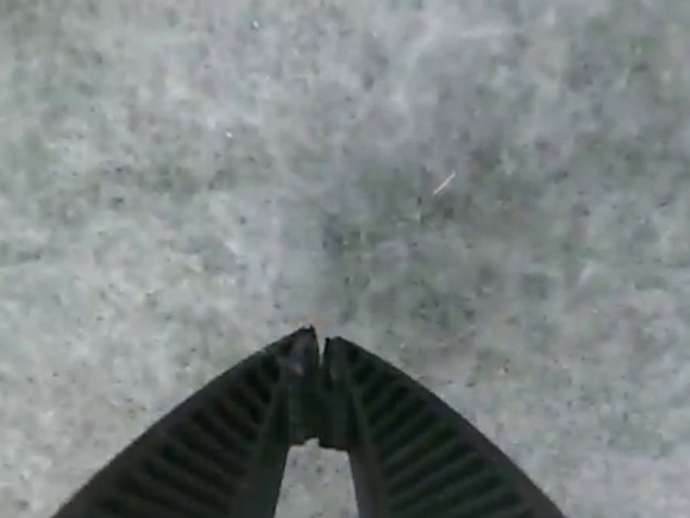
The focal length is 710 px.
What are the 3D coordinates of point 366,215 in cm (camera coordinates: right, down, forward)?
(0.4, -0.8, 12.9)

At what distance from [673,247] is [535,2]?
5.3 centimetres

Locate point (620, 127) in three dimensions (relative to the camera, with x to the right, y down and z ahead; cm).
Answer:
(5.0, -2.4, 12.6)

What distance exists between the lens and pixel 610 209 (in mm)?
130

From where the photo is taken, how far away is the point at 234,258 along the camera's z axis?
5.13 inches

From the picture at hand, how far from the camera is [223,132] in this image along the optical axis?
4.92 inches

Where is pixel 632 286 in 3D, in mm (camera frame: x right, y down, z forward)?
(55, 5, 134)

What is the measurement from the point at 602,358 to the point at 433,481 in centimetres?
6.0

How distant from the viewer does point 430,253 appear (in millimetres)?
131

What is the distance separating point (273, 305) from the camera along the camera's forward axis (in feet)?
0.435

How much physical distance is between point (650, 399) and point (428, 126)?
2.81 inches

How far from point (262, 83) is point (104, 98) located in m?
0.027

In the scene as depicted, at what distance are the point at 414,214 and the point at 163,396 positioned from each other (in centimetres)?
5.9

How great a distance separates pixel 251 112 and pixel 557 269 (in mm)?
64

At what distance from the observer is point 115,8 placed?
12.0cm

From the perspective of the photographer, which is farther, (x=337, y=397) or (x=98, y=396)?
(x=98, y=396)

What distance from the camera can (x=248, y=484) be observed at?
94mm

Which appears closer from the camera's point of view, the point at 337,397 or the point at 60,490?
the point at 337,397

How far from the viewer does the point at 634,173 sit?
0.420ft

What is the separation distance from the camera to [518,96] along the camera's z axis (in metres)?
0.124
